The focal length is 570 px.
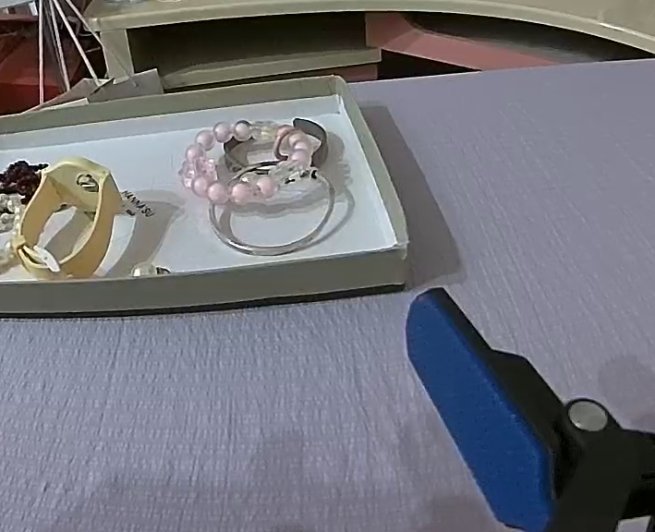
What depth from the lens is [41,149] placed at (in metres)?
0.38

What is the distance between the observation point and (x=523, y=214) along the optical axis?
12.12 inches

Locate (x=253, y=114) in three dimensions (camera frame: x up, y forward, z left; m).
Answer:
(0.106, 0.388, 0.051)

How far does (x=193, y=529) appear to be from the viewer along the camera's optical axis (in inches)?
7.21

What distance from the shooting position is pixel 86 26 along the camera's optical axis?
63.2cm

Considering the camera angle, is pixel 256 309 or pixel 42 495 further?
pixel 256 309

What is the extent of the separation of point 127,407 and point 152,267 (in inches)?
3.33

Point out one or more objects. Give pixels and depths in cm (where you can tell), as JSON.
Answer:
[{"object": "lilac-covered table", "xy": [589, 237], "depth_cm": 29.1}, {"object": "silver bangle", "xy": [280, 223]}, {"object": "pink bead bracelet", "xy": [248, 163]}, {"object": "yellow watch strap", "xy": [72, 219], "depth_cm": 31.3}, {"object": "shallow grey cardboard tray", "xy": [137, 297], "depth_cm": 24.9}]

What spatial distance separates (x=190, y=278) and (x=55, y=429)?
0.287ft

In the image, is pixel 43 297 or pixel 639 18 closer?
pixel 43 297

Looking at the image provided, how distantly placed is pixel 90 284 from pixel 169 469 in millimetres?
93

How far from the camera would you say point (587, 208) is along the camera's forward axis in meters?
0.31

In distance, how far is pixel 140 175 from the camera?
0.35 meters

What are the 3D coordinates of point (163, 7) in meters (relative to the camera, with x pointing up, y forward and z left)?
(0.332, 0.658, 0.204)

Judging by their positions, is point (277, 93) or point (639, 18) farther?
point (639, 18)

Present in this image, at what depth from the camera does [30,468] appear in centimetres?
19.4

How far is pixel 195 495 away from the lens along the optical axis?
193mm

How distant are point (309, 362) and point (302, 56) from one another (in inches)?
23.68
